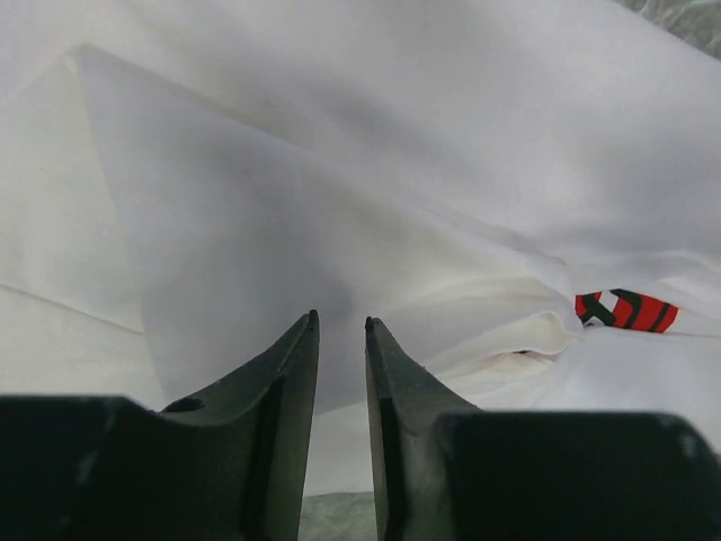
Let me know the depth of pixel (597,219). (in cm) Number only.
22.1
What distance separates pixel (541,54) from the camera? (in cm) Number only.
17.6
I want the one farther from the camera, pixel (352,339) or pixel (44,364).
pixel (352,339)
